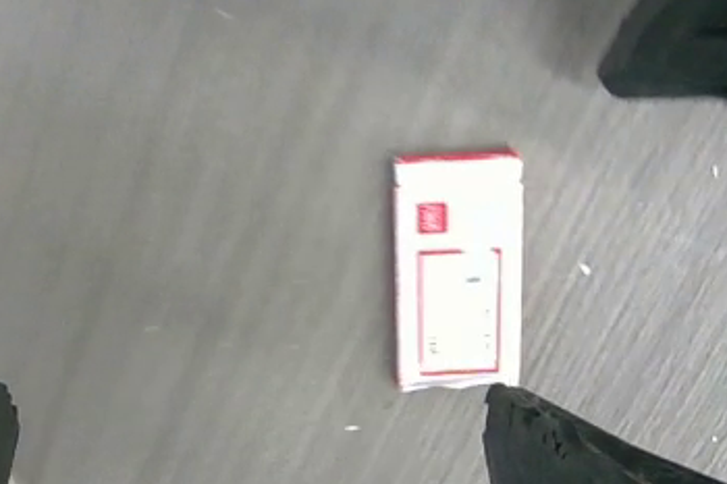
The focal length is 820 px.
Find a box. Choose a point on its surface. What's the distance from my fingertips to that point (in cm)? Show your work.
Where the fingertips would meet: at (245, 397), depth ≈ 14.9 cm
Box: at (458, 200), depth ≈ 25.6 cm
Forward = object depth - fingertip depth = 25.6 - 14.9 = 10.7 cm
Right of the fingertips ≈ 6.4 cm
Down from the fingertips ≈ -4.9 cm
Distance = √(forward² + right² + down²) = √(10.7² + 6.4² + (-4.9)²) = 13.4 cm
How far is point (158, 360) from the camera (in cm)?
28.4
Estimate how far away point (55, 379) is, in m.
0.289
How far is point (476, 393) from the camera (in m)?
0.279
